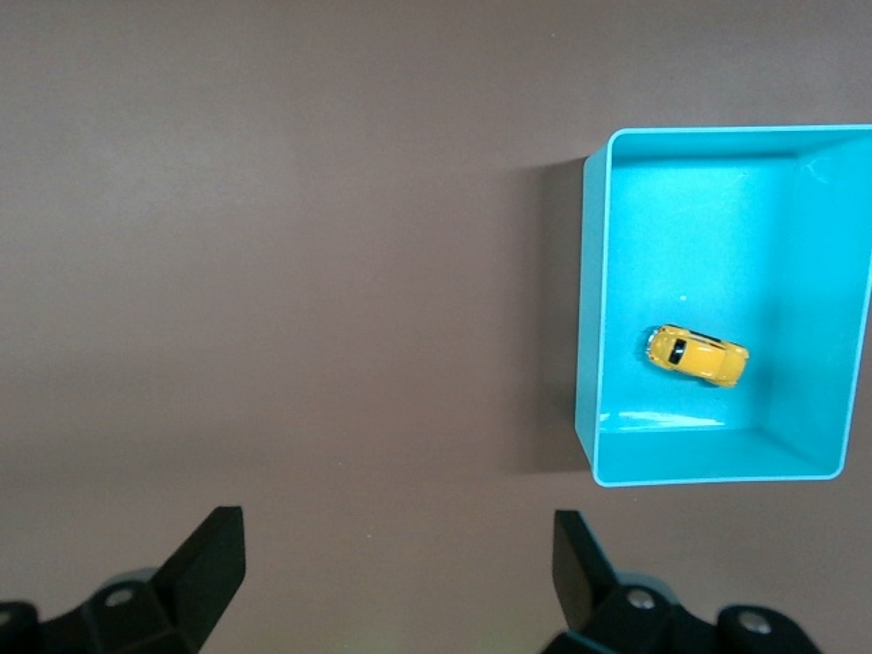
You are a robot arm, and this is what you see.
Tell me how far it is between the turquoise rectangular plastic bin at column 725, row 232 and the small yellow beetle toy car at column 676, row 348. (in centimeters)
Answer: 13.3 cm
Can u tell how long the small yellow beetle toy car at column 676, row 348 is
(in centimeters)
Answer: 10.7 cm
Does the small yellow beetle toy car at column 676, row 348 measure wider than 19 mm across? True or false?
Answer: true
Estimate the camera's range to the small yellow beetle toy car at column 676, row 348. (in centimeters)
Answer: 55.0 cm
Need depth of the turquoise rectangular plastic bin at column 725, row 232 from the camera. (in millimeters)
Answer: 551 mm
